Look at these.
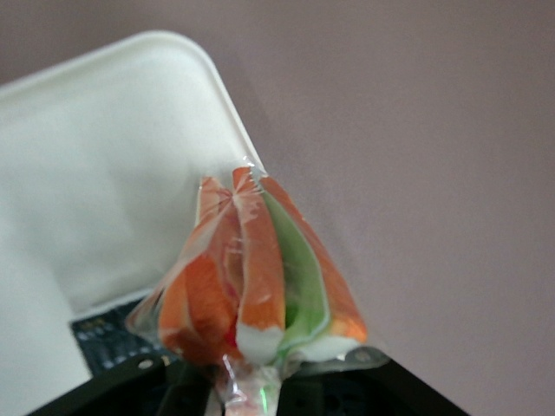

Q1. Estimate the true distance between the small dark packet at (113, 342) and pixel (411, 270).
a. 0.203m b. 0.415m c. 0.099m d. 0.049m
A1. a

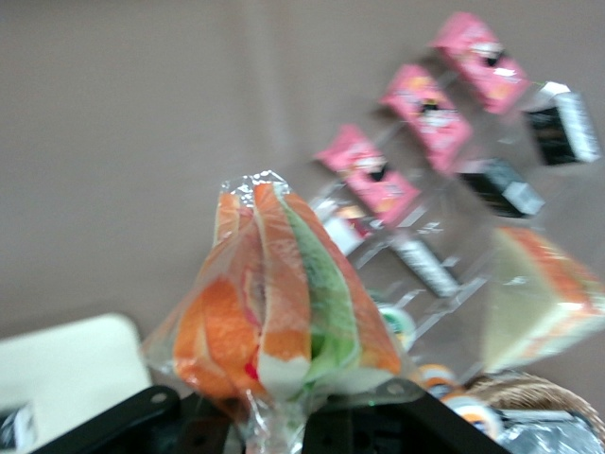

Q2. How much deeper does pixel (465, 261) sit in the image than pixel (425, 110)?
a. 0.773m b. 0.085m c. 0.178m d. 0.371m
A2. b

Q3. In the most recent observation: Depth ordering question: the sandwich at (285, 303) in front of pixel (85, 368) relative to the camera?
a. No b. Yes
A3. b

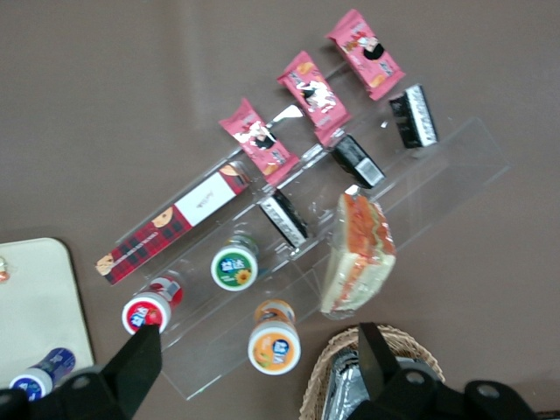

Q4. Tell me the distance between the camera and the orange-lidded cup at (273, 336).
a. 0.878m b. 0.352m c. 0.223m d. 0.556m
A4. b

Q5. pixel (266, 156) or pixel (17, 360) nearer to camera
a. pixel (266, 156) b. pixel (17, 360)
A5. a

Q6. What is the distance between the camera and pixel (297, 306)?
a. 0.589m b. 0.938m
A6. a

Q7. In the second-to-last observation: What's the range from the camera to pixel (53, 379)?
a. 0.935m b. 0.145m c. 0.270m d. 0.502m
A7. d

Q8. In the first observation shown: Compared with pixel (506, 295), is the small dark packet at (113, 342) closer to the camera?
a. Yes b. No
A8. a

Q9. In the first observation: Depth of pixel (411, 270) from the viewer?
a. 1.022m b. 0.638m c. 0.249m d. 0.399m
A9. c

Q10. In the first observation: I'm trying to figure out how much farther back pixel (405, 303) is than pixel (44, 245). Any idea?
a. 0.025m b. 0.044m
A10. b

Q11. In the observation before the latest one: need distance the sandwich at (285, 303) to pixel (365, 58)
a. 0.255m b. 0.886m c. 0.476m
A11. c

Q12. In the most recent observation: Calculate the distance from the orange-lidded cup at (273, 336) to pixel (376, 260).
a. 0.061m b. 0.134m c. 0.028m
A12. b

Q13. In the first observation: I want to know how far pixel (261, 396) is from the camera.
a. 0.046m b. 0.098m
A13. b

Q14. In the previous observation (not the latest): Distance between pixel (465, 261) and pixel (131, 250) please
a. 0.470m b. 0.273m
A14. a

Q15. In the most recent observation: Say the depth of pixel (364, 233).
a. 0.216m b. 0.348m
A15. b

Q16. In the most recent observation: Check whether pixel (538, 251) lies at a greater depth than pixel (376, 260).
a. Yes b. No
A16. a

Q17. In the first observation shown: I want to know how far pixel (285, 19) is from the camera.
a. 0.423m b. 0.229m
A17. b

